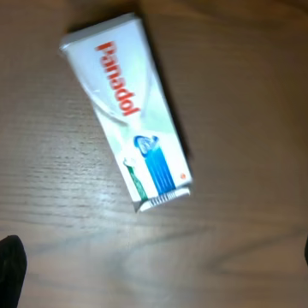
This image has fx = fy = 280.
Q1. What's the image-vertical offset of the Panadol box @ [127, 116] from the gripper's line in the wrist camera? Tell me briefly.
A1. Roughly 1.6cm up.

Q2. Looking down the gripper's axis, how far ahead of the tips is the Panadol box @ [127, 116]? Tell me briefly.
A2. Around 11.0cm forward.

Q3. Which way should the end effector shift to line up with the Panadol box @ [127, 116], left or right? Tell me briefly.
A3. I'm going with left.

